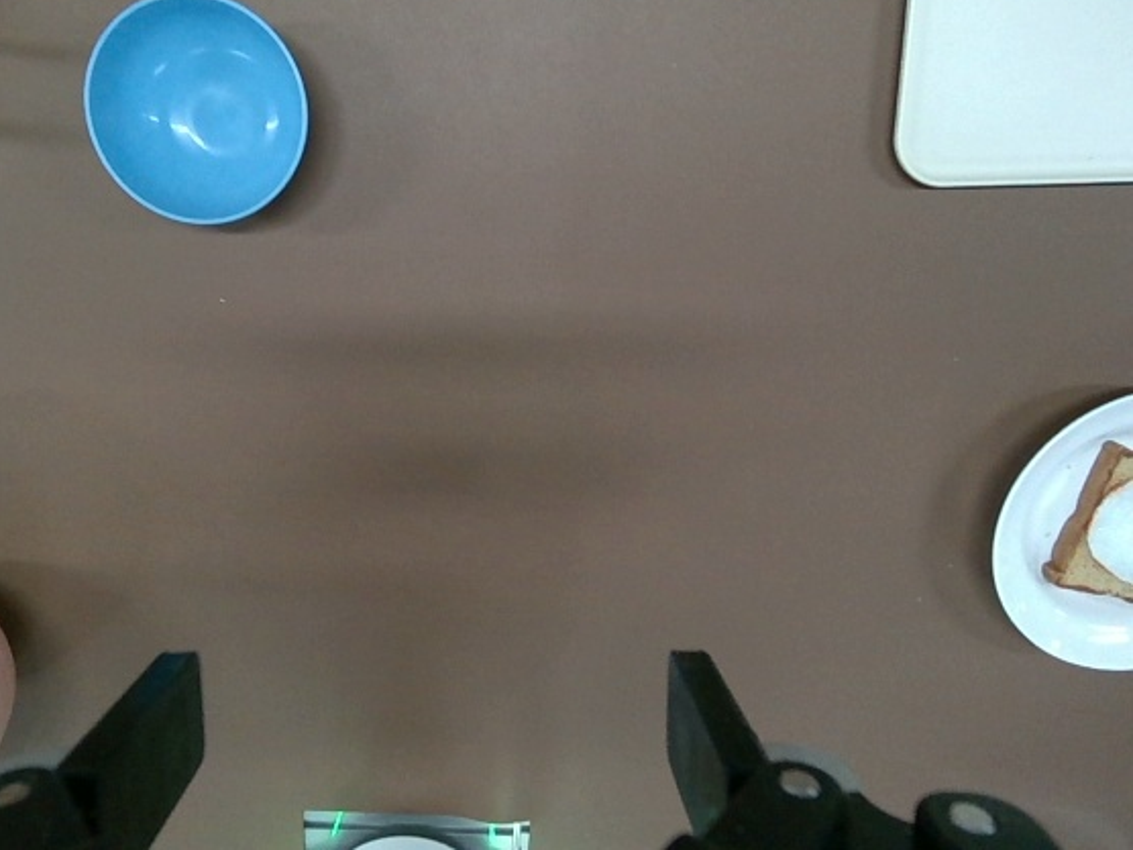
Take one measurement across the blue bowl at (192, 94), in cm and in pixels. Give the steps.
Physical size ≈ 13.2 cm
Edges: (84, 107), (306, 107)
Size in the image = 306 - 84 = 222 px
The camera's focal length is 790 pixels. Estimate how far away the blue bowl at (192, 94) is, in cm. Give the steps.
Distance = focal length · physical size / size in the image = 790 · 13.2 / 222 = 47.0 cm
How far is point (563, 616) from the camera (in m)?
0.617
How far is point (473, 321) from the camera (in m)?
0.557
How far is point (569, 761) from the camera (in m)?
0.652
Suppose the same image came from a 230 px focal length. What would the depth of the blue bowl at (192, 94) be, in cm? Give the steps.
Distance = focal length · physical size / size in the image = 230 · 13.2 / 222 = 13.7 cm
